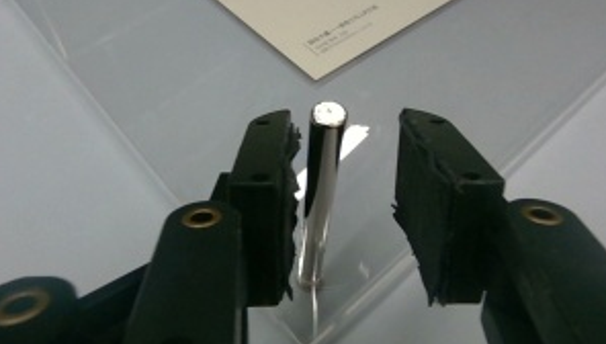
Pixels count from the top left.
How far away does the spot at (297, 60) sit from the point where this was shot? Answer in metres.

0.183

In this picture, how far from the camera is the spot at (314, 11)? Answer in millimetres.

202

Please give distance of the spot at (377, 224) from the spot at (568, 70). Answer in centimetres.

11.1

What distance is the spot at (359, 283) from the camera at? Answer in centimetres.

12.9

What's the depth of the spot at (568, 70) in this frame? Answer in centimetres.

17.9

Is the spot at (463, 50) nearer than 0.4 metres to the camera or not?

yes

